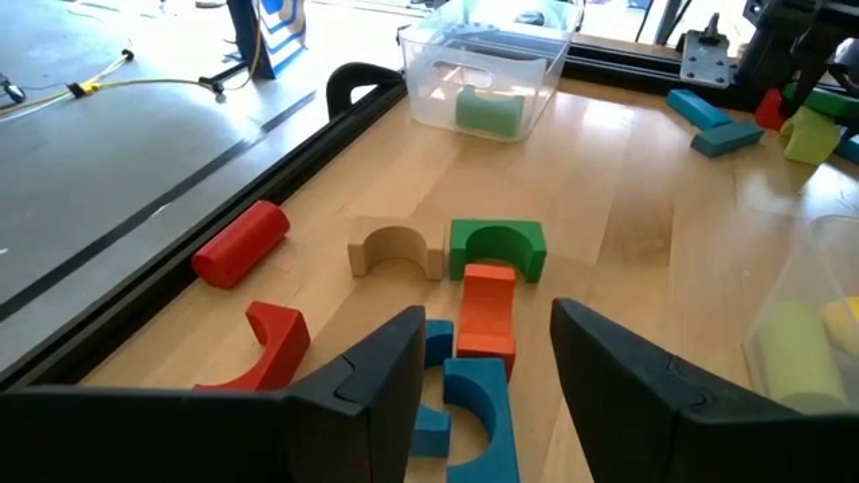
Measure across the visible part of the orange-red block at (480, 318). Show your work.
True size ~ 3.1 cm
Edge pixels: (460, 316), (513, 322)
Apparent size = sqrt((513 - 460)**2 + (322 - 316)**2) = 53 px
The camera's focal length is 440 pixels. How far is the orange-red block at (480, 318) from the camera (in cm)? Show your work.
Depth = focal length * true size / apparent size = 440 * 3.1 / 53 = 25.7 cm
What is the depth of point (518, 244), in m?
0.286
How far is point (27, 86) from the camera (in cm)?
241.5
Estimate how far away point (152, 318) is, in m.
0.265
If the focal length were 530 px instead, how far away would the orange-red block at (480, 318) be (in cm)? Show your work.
Depth = focal length * true size / apparent size = 530 * 3.1 / 53 = 31.0 cm
